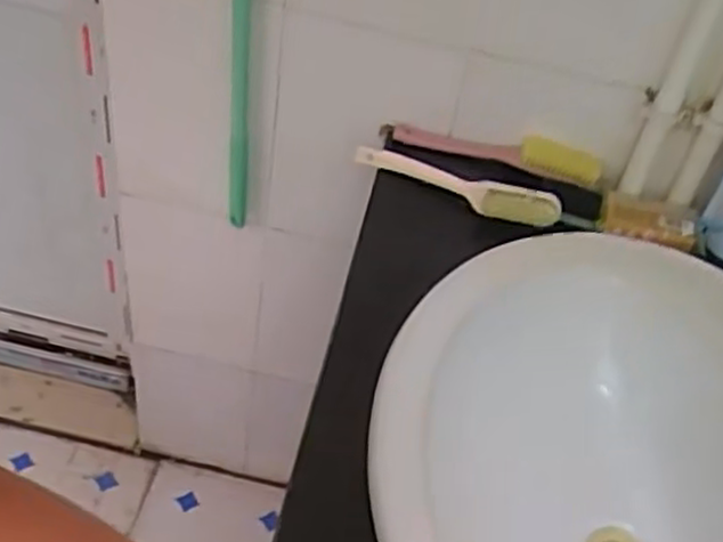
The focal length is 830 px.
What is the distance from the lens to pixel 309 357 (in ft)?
3.966

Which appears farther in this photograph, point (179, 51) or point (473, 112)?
point (179, 51)

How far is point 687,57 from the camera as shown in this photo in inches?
30.89

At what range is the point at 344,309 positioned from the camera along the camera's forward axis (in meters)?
0.712

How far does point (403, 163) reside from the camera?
893 mm

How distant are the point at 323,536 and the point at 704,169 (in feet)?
1.777

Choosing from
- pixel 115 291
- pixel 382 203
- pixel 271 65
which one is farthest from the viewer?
pixel 115 291

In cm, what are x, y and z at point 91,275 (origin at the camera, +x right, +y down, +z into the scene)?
(-45.5, 1.0, 140.7)

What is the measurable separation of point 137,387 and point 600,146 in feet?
3.226

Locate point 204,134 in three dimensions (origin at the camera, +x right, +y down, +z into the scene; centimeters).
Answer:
(-20.7, -17.8, 111.8)

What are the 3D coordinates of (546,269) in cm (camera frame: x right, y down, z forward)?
(17.7, 0.0, 79.4)

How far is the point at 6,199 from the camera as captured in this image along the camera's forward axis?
135.3 centimetres

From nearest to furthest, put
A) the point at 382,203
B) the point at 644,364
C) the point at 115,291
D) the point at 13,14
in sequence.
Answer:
1. the point at 644,364
2. the point at 382,203
3. the point at 13,14
4. the point at 115,291

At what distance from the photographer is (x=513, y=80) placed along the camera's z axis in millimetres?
876

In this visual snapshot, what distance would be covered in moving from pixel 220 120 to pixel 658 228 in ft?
1.827

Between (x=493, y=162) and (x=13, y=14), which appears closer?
(x=493, y=162)

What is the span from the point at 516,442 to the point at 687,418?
0.148 m

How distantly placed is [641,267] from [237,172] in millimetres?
528

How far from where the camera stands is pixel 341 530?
1.920 feet

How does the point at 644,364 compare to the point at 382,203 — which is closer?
the point at 644,364

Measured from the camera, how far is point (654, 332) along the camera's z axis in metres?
0.757

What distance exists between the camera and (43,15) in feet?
3.612

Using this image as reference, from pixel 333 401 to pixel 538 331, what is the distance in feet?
0.682
